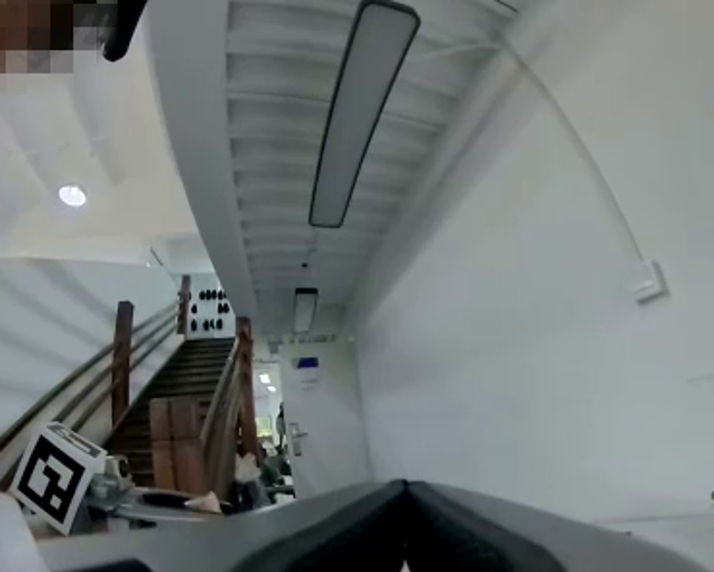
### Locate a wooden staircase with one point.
column 188, row 375

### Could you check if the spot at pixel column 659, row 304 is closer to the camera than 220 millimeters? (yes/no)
No.

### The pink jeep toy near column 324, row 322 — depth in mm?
Pink jeep toy not visible.

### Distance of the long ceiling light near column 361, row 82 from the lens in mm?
999

